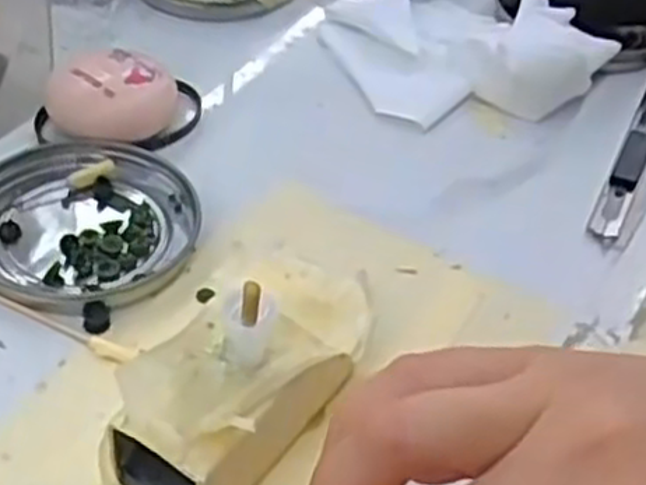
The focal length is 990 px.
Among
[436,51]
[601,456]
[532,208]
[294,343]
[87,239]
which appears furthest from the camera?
[436,51]

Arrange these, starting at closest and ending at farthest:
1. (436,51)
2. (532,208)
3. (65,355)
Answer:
(65,355) < (532,208) < (436,51)

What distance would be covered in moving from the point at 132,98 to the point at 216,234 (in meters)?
0.065

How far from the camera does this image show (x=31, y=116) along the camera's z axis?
1.234 feet

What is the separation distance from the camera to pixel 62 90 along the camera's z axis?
1.182 ft

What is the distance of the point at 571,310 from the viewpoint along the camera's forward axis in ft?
1.073

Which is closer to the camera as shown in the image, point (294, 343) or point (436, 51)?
point (294, 343)

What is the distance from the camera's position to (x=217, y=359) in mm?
254

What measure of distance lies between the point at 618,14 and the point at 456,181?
0.464ft

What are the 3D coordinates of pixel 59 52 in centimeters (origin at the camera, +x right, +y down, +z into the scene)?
(-11.2, -8.1, 41.7)

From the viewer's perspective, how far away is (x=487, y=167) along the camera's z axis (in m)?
0.382

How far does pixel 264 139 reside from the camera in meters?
0.377

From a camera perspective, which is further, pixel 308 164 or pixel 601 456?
pixel 308 164

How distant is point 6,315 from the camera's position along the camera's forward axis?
11.78 inches

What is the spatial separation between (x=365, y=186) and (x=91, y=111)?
10.3cm

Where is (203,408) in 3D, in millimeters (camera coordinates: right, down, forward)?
(-29, 41, 239)

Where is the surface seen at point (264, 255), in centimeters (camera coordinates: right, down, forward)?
(-1.7, 0.4, 28.8)

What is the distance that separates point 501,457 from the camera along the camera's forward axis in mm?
202

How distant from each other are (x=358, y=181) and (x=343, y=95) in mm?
53

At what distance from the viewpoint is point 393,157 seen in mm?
378

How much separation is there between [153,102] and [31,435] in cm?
14.6

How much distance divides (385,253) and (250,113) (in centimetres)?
9.0

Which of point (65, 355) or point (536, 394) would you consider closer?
point (536, 394)
